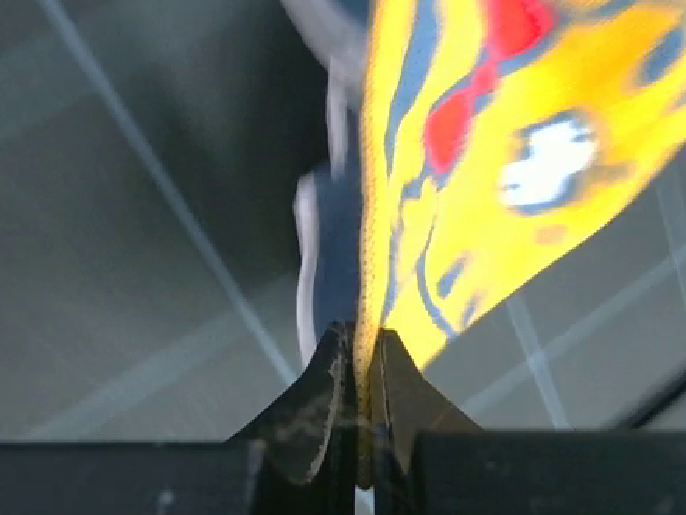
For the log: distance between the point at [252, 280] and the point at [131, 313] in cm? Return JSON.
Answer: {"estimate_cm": 4.8}
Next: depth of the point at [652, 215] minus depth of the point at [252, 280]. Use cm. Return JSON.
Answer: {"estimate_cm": 6.5}
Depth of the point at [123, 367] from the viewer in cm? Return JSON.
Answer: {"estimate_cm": 24.3}
